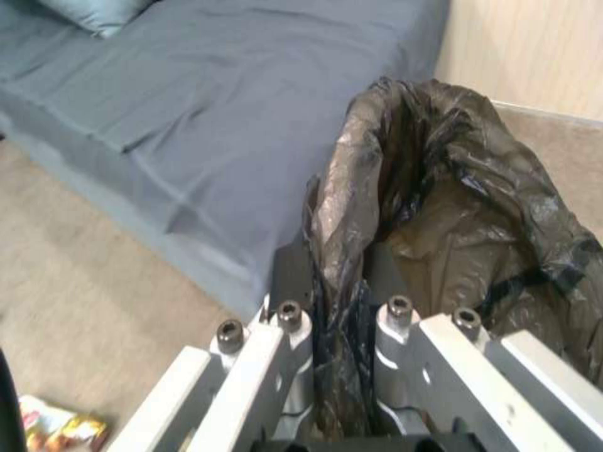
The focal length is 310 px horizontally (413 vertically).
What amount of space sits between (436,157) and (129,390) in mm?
627

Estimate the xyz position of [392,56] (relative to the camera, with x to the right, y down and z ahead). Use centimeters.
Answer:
(17.1, -24.3, 56.9)

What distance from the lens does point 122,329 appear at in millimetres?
665

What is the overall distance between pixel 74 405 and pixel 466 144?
2.383ft

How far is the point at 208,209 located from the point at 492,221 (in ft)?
0.94

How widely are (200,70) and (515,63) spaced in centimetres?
82.8

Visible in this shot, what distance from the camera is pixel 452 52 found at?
905 millimetres

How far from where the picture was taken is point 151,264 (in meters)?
0.76

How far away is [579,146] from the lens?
2.598 ft

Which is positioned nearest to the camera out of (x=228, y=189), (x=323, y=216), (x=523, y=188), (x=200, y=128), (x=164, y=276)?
(x=323, y=216)

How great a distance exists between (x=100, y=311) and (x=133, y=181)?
366mm

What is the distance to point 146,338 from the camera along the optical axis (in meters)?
0.64

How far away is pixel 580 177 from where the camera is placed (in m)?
0.73

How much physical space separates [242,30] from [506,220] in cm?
63.9

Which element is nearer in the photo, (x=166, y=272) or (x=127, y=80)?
(x=127, y=80)

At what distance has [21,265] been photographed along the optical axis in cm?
82.1

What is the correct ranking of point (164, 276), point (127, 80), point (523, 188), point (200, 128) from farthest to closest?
point (164, 276) → point (127, 80) → point (200, 128) → point (523, 188)

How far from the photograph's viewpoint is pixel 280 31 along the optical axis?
0.65 m

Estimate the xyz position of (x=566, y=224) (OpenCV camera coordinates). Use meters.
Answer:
(0.141, -0.003, 0.161)

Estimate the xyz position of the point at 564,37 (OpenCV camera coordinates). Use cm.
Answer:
(64.9, -35.6, 74.9)

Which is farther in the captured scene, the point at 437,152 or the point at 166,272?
the point at 166,272

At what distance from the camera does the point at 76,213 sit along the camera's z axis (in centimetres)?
91.1

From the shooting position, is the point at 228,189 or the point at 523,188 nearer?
the point at 523,188
